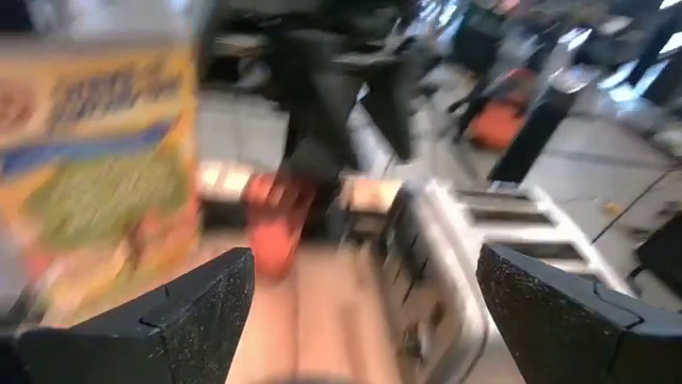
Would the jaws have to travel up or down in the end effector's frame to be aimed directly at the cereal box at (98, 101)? up
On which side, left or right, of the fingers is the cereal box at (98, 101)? left
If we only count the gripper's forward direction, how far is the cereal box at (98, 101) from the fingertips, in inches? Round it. 9
